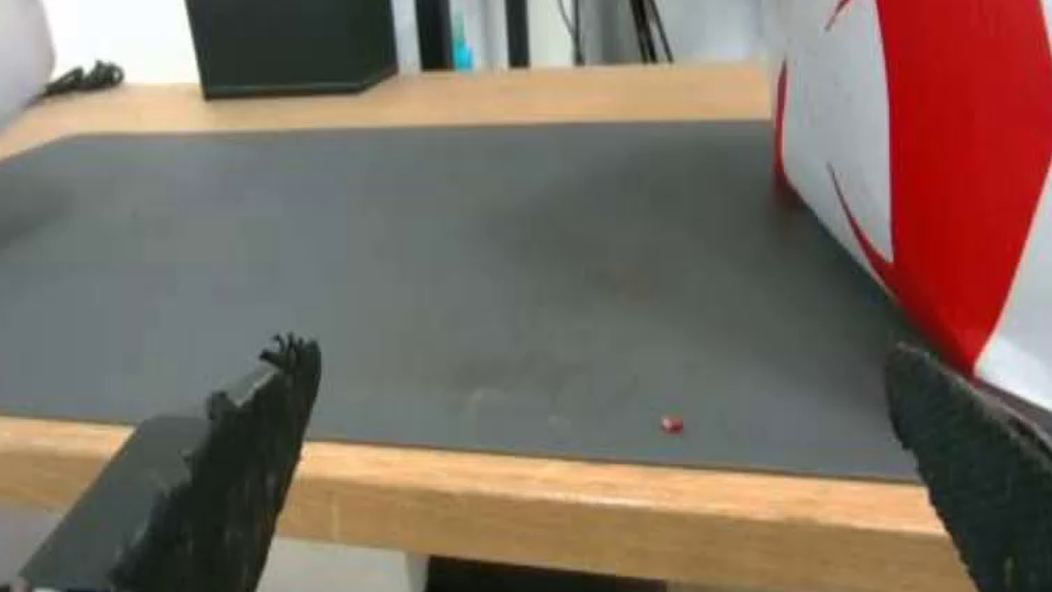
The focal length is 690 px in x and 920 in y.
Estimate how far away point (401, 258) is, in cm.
39.9
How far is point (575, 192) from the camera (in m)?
0.464
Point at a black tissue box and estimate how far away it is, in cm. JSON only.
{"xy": [317, 31], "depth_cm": 76.5}
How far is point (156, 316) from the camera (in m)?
0.364
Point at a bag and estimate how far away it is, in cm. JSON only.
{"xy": [995, 28], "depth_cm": 19.2}
